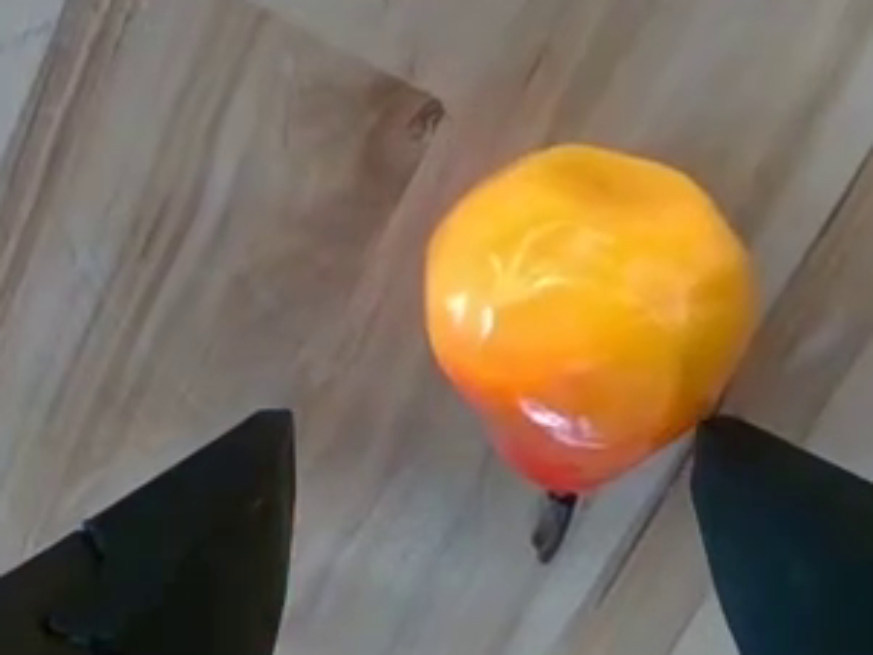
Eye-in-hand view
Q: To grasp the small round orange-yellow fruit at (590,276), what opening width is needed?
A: Approx. 30 millimeters
